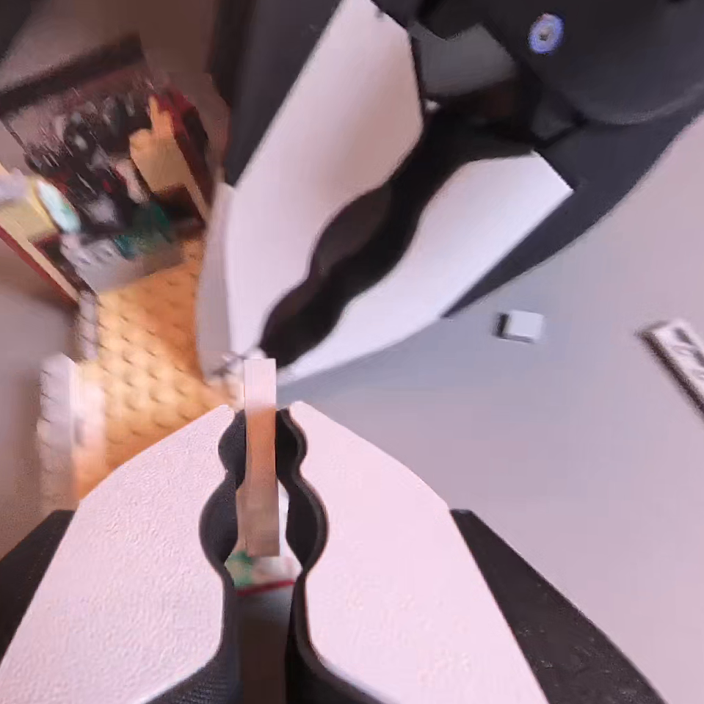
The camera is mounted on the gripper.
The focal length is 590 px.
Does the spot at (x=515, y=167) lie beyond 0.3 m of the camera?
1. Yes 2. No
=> 2
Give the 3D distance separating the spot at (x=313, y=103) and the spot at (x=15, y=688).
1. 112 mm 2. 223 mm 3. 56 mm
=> 1
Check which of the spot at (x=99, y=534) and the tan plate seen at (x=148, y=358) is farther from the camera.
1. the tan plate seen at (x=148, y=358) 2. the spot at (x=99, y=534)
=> 1
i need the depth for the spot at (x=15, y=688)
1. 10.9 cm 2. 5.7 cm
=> 2
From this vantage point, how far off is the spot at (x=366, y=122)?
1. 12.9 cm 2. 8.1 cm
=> 1
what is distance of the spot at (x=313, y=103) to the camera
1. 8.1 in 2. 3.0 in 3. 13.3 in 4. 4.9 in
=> 4
